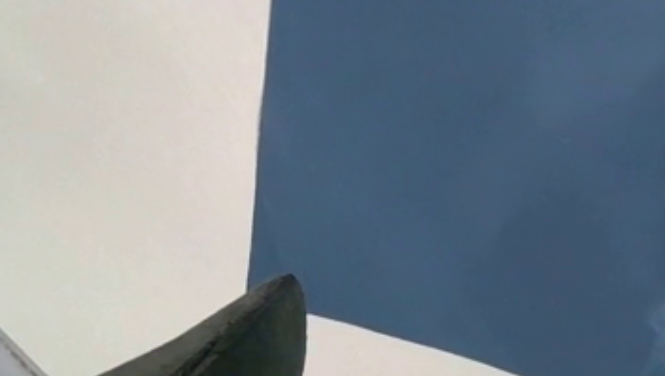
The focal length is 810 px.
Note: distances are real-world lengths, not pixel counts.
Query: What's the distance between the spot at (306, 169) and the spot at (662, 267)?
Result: 13 centimeters
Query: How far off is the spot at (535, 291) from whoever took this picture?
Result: 29 centimeters
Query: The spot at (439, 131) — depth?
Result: 26 centimeters
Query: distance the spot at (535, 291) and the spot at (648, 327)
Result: 4 centimeters
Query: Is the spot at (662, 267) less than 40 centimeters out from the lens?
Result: yes
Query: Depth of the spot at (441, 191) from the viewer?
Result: 28 centimeters
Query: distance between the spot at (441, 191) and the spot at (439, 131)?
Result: 2 centimeters
